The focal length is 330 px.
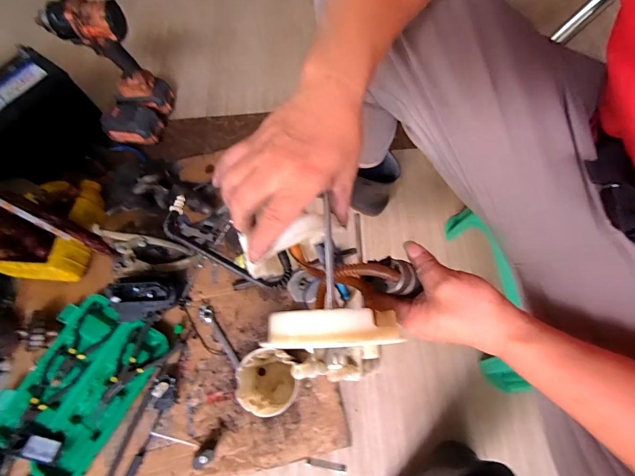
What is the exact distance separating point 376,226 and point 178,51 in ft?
2.54

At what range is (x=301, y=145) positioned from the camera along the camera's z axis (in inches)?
9.97

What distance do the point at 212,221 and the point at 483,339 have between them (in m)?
0.63

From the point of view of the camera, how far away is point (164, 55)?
3.170ft

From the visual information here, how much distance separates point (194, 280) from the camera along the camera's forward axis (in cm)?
71.9

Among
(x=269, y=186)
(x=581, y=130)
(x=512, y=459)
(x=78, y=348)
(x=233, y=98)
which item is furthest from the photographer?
(x=233, y=98)

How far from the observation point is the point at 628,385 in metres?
0.22

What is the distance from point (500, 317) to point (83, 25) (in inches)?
34.49

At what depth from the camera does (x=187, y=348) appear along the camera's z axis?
0.68 metres

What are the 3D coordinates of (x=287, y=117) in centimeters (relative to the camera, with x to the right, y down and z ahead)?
(-2.4, -9.7, 27.0)

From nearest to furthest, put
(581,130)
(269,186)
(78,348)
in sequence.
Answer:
(269,186) < (581,130) < (78,348)

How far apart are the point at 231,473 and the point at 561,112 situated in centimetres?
71.7

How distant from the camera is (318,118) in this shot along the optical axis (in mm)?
262

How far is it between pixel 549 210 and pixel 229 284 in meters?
0.59

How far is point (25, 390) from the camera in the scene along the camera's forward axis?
2.111 feet

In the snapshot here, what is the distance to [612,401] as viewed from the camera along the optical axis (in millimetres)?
219

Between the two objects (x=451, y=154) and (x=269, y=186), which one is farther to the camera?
(x=451, y=154)

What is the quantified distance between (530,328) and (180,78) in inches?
40.75

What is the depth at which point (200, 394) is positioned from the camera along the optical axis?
25.29 inches

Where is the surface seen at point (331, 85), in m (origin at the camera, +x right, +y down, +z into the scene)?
(0.011, -0.121, 0.264)

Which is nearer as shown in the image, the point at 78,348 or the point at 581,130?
the point at 581,130

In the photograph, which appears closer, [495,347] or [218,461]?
[495,347]

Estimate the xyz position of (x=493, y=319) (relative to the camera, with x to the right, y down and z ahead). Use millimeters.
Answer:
(140, 65, 265)
